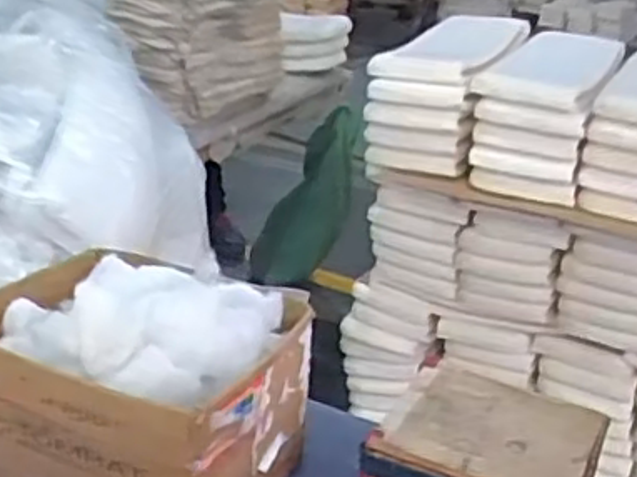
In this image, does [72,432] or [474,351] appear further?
[474,351]

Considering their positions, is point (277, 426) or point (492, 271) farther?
point (492, 271)

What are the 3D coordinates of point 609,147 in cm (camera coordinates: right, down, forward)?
(49.9, -15.4, 165.5)

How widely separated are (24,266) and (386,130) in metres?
0.75

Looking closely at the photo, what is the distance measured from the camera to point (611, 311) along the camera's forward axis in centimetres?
186.5

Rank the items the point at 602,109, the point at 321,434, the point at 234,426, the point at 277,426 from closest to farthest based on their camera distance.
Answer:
the point at 234,426 < the point at 277,426 < the point at 321,434 < the point at 602,109

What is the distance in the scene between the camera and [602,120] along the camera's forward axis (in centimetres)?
163.5

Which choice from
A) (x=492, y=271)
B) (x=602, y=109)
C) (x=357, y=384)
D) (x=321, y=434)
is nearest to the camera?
(x=321, y=434)

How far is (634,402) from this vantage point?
1935 mm

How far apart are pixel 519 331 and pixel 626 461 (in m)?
0.35

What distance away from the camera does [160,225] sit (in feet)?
5.85

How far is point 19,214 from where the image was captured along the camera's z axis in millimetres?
1564

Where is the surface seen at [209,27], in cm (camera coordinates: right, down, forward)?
(-26.2, -50.0, 230.1)

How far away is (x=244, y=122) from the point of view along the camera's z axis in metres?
2.47

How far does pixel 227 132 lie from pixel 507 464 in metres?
1.64

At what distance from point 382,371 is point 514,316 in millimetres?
370

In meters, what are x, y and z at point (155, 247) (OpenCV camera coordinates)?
(-0.304, 0.018, 1.765)

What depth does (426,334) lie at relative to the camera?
82.40 inches

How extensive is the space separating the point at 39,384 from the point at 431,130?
1.13 meters

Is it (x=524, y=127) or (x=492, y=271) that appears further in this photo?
(x=492, y=271)

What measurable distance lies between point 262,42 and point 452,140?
800 mm

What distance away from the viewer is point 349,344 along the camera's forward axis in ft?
7.33

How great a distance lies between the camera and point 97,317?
2.992 ft
